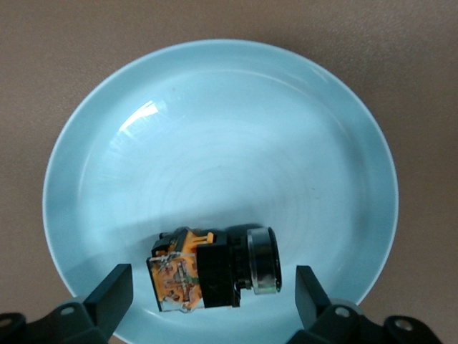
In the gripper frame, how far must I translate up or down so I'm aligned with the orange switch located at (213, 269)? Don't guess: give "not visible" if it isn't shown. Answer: 0.018 m up in the wrist view.
